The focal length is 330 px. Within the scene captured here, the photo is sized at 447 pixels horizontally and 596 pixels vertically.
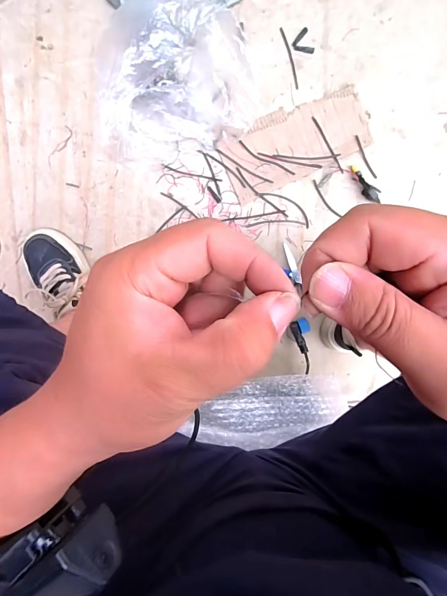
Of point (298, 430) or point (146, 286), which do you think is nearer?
point (146, 286)

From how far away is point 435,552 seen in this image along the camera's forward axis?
0.299 meters

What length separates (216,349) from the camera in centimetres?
11.4

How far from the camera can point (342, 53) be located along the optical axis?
2.156ft

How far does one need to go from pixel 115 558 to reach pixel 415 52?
2.976 ft

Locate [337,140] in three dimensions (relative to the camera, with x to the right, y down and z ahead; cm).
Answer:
(23.0, -31.6, 66.8)

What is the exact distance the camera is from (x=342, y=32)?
0.652 metres

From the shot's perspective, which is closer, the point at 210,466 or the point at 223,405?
the point at 210,466

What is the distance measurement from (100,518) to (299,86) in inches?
29.47

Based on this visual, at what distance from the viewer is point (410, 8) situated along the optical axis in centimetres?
65.7

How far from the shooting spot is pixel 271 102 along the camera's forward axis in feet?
2.166

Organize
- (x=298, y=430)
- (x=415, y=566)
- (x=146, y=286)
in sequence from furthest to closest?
(x=298, y=430) → (x=415, y=566) → (x=146, y=286)

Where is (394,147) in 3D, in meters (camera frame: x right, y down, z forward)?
(0.350, -0.308, 0.682)

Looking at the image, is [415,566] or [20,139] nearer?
[415,566]

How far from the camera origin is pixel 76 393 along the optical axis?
0.419ft

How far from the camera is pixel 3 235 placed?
0.653 metres

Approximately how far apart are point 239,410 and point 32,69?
2.361ft

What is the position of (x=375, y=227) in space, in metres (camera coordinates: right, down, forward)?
(0.055, -0.026, 0.121)

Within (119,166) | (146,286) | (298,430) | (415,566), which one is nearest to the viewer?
(146,286)

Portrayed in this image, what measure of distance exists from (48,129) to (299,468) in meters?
0.712

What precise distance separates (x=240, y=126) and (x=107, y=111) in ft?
0.739

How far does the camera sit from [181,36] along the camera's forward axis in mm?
501

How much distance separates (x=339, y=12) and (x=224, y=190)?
1.343 ft
